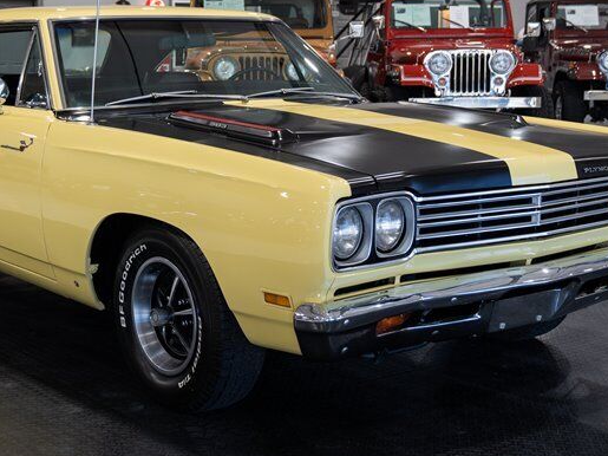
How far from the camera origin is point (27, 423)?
3.35 meters

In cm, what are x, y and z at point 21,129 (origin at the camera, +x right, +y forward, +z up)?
(-105, 379, 37)

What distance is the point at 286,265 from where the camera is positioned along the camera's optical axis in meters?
2.82

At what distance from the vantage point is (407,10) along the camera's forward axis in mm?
11739

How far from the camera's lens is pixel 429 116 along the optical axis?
13.1 feet

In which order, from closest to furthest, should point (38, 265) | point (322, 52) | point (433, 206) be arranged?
point (433, 206) → point (38, 265) → point (322, 52)

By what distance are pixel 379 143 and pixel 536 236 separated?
1.84 ft

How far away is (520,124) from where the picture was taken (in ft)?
12.8

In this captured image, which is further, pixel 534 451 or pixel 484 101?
pixel 484 101

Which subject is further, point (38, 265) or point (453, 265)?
point (38, 265)

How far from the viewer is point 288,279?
2.83m

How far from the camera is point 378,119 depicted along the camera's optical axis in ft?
12.5

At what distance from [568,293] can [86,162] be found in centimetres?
161

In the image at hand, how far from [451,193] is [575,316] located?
2.06 m

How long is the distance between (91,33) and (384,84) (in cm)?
760

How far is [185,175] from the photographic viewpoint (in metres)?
3.09

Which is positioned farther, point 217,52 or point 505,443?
point 217,52

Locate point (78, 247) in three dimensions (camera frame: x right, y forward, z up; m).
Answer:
(-0.78, 3.53, -0.07)

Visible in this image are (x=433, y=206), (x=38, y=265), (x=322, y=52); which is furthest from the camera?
(x=322, y=52)

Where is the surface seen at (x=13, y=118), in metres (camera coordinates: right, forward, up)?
(-1.10, 3.86, 0.41)

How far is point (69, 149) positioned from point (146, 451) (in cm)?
108

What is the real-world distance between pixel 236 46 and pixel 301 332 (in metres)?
1.79

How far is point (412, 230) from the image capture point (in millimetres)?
2988
